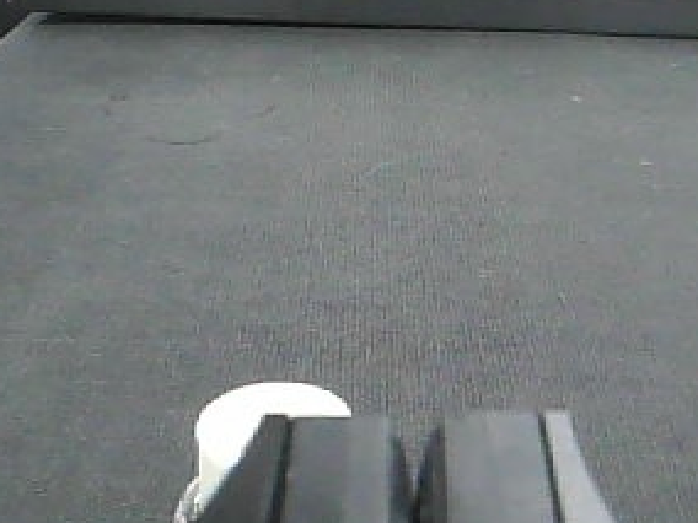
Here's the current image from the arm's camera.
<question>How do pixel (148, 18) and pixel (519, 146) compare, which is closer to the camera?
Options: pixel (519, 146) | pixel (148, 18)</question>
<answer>pixel (519, 146)</answer>
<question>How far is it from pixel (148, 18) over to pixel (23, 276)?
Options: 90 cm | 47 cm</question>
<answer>47 cm</answer>
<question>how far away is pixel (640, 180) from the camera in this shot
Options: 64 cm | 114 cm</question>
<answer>64 cm</answer>
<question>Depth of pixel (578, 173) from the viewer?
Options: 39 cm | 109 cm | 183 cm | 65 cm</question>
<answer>65 cm</answer>
